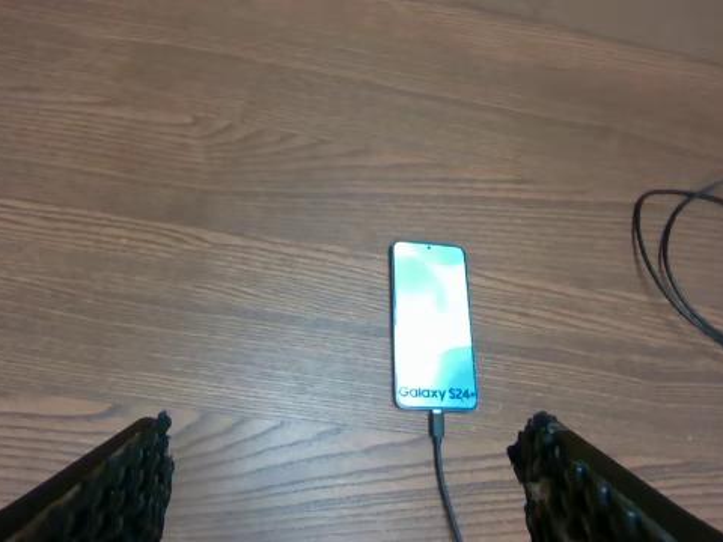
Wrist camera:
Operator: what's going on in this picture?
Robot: a phone with its screen lit is plugged into a dark cable on a brown wood-grain surface, with two black textured gripper fingers at the bottom and a loop of black cable off to the right.
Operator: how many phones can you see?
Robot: there's just one phone.
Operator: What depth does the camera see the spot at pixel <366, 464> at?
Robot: About 40.6 centimeters
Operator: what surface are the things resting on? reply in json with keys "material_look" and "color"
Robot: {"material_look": "wood grain", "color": "brown"}
